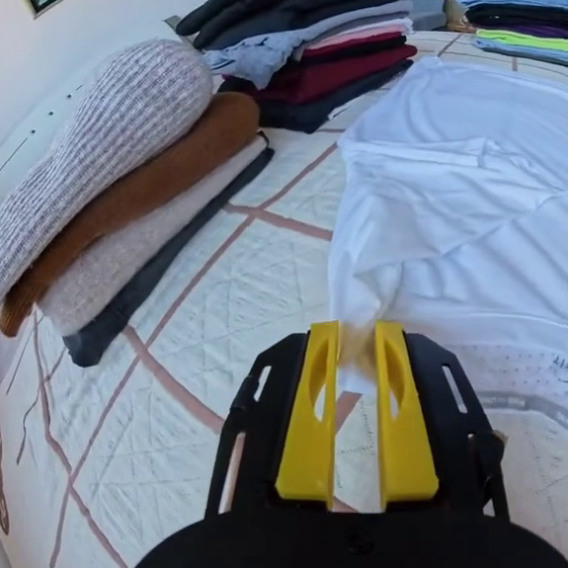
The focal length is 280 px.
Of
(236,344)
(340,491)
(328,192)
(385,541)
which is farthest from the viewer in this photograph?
(328,192)

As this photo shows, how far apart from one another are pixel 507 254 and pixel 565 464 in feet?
0.636

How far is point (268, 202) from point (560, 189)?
0.390m

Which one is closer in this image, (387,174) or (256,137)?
(387,174)

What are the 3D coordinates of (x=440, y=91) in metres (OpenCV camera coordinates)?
(0.300, -0.430, 0.457)

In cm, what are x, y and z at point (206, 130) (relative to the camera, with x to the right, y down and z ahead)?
(-11.4, -21.3, 36.0)

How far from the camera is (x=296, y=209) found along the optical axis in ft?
1.175

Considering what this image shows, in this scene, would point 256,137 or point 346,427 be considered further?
point 256,137

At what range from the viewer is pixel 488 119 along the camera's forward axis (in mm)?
349

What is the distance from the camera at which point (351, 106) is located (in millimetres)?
518

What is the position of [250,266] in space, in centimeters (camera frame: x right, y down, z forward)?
(-4.0, -2.1, 33.2)

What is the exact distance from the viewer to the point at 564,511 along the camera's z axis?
0.254 feet

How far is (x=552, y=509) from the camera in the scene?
0.084m

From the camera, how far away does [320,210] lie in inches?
13.43

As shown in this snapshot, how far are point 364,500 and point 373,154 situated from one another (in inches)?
15.86

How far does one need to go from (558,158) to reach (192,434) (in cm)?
58.1

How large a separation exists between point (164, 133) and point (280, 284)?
243 millimetres

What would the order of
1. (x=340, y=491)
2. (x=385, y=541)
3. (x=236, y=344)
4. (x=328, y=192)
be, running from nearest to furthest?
(x=385, y=541) → (x=340, y=491) → (x=236, y=344) → (x=328, y=192)

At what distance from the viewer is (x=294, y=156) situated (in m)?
0.450

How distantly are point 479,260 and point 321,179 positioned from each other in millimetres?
244

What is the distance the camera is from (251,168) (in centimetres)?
44.1

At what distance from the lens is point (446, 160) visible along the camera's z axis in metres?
0.306
